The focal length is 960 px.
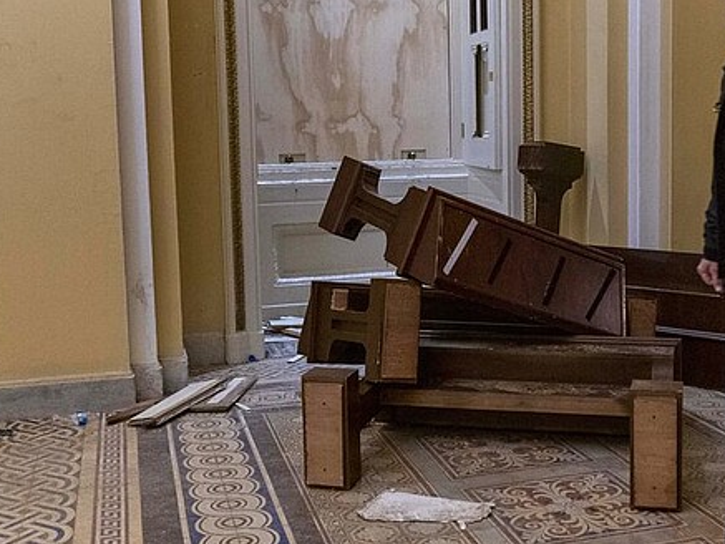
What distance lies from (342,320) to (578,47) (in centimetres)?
246

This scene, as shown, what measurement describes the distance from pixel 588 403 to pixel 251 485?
1.15 m

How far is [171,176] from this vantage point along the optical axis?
4.36m

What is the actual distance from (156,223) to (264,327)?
1.18 meters

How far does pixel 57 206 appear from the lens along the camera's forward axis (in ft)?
13.2

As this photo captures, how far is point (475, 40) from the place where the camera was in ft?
19.3

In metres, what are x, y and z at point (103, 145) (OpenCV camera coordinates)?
(-1.09, -0.54, 4.05)

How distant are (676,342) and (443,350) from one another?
2.69 ft

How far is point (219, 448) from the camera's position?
364 cm

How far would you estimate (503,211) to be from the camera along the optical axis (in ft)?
18.8

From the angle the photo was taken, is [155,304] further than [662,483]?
Yes

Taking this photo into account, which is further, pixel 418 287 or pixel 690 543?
pixel 418 287

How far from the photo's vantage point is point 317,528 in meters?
2.86

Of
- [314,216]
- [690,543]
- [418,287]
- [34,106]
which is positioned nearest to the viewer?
[690,543]

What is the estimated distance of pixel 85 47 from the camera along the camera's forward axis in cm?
399

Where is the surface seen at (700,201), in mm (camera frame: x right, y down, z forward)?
(1694, -354, 4798)

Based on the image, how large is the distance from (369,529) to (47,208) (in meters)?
2.04

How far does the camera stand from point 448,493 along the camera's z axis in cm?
312

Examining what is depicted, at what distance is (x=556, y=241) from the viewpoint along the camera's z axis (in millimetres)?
3567

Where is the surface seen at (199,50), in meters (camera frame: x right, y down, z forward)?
(-0.82, -1.11, 4.81)

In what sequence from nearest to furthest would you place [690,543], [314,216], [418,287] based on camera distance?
[690,543] < [418,287] < [314,216]

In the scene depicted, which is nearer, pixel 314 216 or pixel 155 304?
pixel 155 304

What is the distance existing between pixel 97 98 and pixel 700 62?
2861mm
